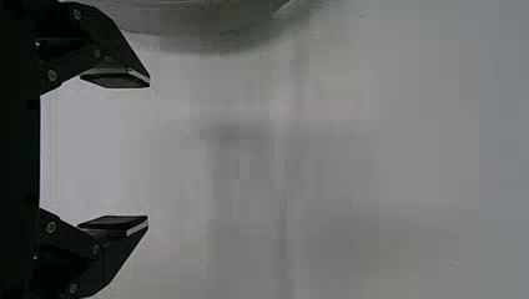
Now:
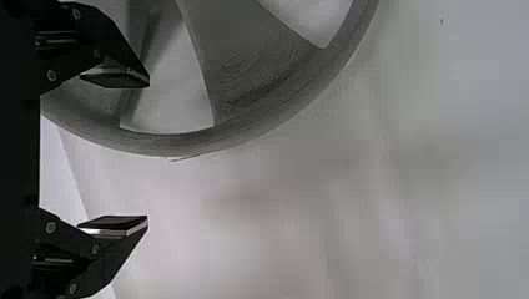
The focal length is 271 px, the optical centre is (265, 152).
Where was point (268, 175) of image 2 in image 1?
[188, 82]
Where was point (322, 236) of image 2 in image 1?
[216, 150]
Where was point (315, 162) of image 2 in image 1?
[231, 85]
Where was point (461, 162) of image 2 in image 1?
[345, 124]
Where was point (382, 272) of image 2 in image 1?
[258, 198]
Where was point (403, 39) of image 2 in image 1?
[330, 17]
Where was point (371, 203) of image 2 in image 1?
[266, 135]
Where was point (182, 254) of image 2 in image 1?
[78, 128]
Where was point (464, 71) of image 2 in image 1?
[365, 57]
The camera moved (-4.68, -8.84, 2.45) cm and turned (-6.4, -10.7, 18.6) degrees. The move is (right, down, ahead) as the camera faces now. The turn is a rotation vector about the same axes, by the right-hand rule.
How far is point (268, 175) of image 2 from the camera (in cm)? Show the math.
In image 1: (188, 82)
Lens distortion: small
With the camera's turn undone = (188, 82) rotated by (6.4, 10.7, -18.6) degrees = (216, 73)
Shift in y = 73 − 175 = -102 px
Pixels from centre = 73 − 152 = -79 px
Depth = (focal length × move down − pixels from centre × move ahead) ÷ shift = (271 × (-8.84) − (-79) × 2.45) ÷ (-102) = (-2395.64 − (-193.55)) ÷ (-102) = -2202.09 ÷ (-102) = 21.6 cm
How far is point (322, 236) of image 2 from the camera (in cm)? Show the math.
In image 1: (216, 150)
Lens distortion: small
With the camera's turn undone = (216, 150) rotated by (6.4, 10.7, -18.6) degrees = (263, 128)
Shift in y = 128 − 236 = -108 px
Pixels from centre = 128 − 152 = -24 px
Depth = (focal length × move down − pixels from centre × move ahead) ÷ shift = (271 × (-8.84) − (-24) × 2.45) ÷ (-108) = (-2395.64 − (-58.8)) ÷ (-108) = -2336.84 ÷ (-108) = 21.6 cm
